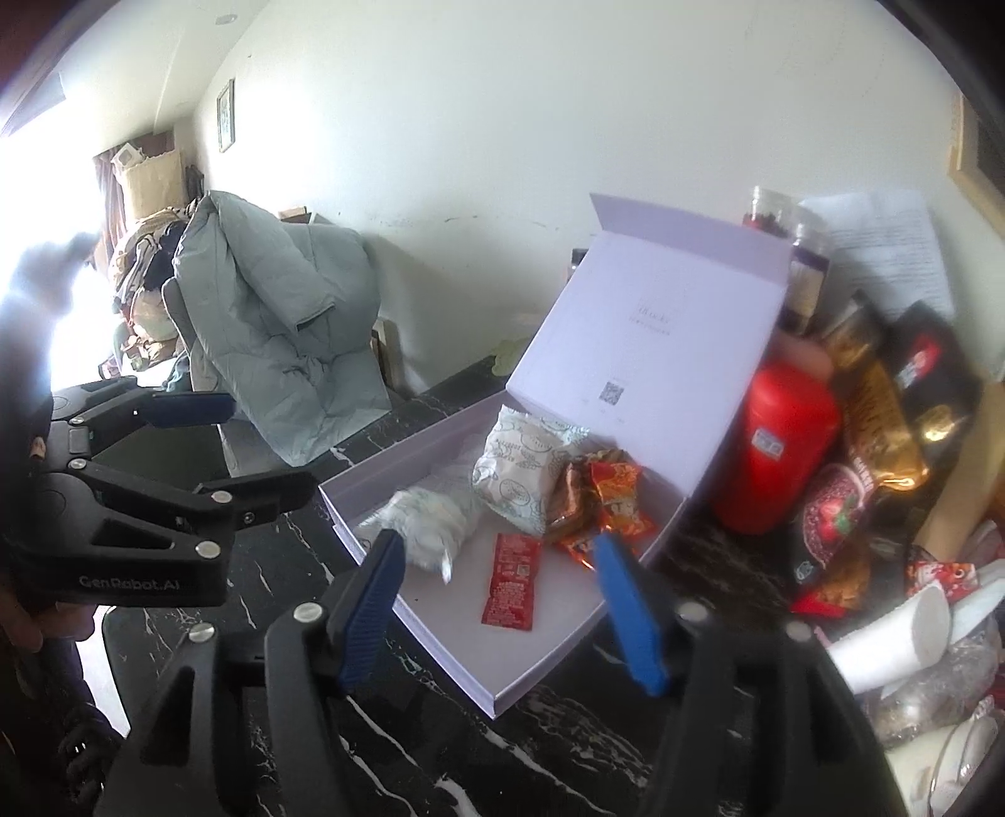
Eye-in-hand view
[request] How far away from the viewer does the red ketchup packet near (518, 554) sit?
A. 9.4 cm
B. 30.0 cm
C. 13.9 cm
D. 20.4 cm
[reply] B
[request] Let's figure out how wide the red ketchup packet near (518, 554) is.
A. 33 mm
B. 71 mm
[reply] A
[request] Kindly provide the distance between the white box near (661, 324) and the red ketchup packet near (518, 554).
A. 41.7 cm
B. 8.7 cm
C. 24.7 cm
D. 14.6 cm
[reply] C
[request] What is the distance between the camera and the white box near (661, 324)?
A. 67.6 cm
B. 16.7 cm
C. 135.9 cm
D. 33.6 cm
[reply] D
